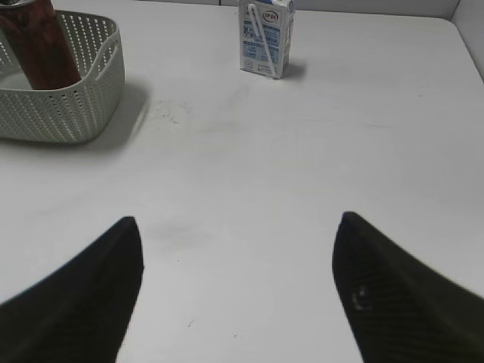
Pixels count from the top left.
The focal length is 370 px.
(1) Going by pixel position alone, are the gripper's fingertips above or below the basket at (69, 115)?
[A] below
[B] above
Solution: [A]
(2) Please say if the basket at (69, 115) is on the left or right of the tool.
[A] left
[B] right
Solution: [A]
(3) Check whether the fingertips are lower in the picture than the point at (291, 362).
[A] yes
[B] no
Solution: [B]
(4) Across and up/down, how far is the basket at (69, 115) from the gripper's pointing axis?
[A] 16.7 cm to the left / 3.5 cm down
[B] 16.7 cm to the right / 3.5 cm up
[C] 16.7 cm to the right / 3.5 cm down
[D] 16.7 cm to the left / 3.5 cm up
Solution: [A]
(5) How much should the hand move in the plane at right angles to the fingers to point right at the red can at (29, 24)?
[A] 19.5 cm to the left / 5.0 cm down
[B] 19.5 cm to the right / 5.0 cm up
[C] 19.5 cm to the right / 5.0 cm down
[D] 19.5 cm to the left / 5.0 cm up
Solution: [D]
